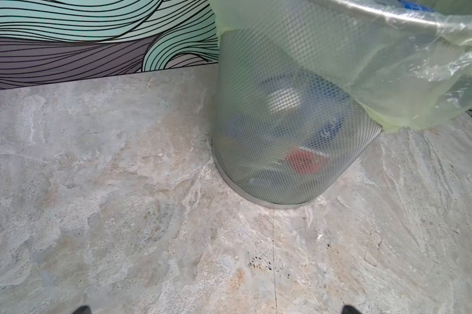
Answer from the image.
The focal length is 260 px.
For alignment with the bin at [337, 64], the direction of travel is right.
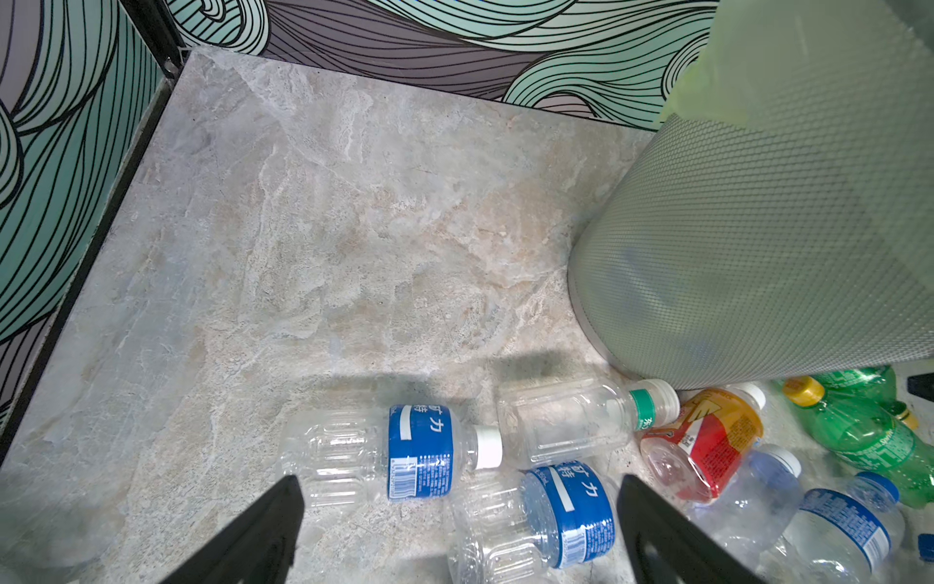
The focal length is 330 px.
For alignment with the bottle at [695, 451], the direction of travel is right.
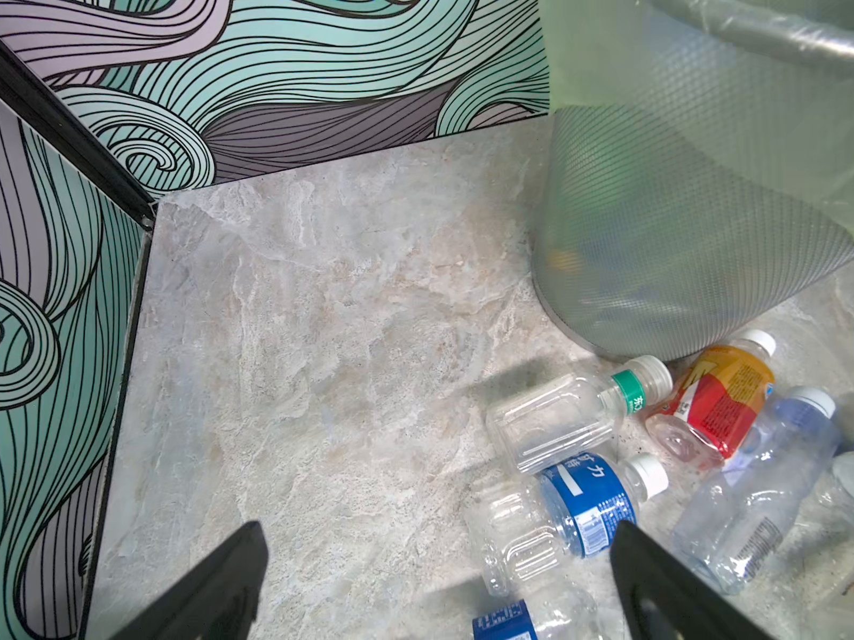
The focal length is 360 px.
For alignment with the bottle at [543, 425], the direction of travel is right.
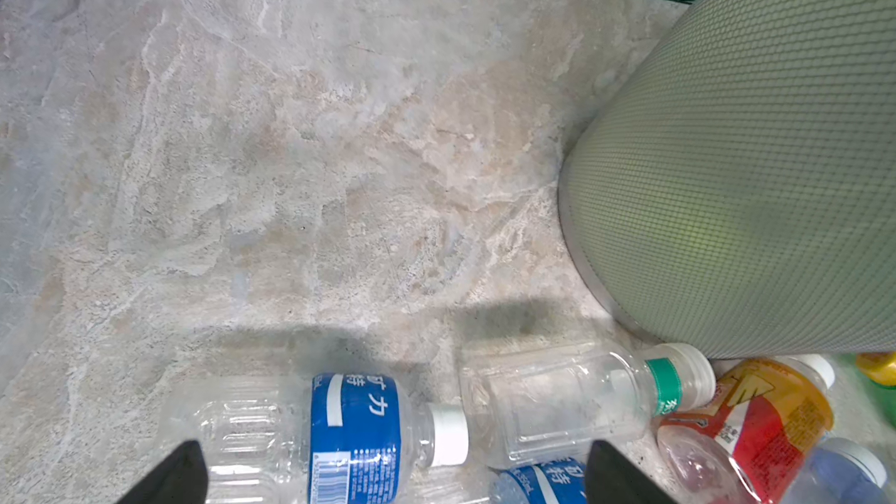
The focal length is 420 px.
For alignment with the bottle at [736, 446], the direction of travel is right.
